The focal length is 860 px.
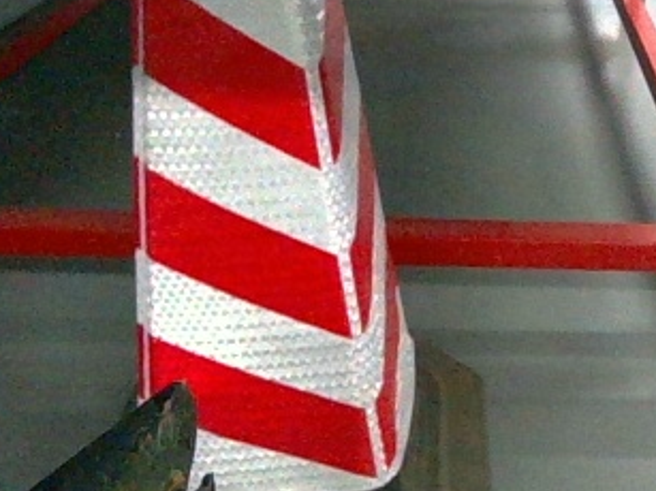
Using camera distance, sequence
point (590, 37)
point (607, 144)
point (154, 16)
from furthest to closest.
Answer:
point (590, 37) > point (607, 144) > point (154, 16)

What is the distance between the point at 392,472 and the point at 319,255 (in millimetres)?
206

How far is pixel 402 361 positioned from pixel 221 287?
0.649ft

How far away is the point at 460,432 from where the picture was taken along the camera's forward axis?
82.1cm

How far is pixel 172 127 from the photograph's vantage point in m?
0.572

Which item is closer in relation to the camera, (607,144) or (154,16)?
(154,16)

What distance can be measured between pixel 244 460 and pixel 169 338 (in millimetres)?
118

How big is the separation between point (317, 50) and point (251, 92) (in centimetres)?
5.0

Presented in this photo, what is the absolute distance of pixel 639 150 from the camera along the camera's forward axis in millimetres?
1361

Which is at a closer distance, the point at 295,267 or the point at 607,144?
the point at 295,267

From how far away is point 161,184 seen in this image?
59.1cm

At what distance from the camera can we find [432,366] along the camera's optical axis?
0.889m

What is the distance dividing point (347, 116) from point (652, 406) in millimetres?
498

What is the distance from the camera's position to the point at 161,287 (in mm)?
627

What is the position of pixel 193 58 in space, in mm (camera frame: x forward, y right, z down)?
(549, -82, -117)

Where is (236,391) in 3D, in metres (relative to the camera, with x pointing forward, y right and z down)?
(0.656, -0.066, 0.108)

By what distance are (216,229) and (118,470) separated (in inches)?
20.31

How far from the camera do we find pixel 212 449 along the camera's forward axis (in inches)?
26.89

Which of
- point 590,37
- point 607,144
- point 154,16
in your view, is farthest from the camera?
point 590,37

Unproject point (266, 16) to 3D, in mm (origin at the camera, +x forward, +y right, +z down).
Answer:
(531, -37, -141)

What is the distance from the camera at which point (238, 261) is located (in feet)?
1.994

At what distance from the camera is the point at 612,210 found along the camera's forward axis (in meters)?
1.206

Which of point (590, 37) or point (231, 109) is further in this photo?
point (590, 37)
